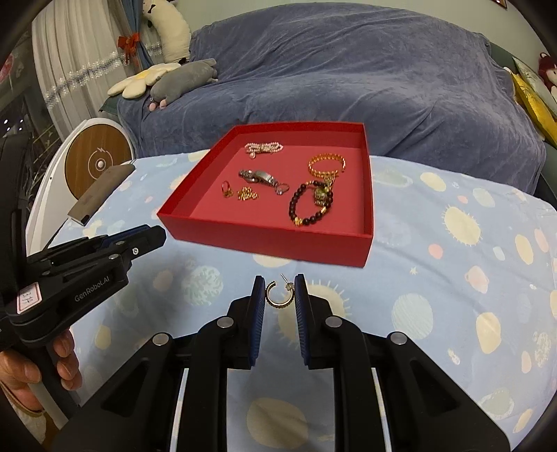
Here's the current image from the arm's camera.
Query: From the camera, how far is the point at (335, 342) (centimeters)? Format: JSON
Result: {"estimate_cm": 7}
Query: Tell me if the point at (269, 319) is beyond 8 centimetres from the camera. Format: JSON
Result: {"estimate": true}
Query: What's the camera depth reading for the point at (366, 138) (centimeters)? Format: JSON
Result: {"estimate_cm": 27}
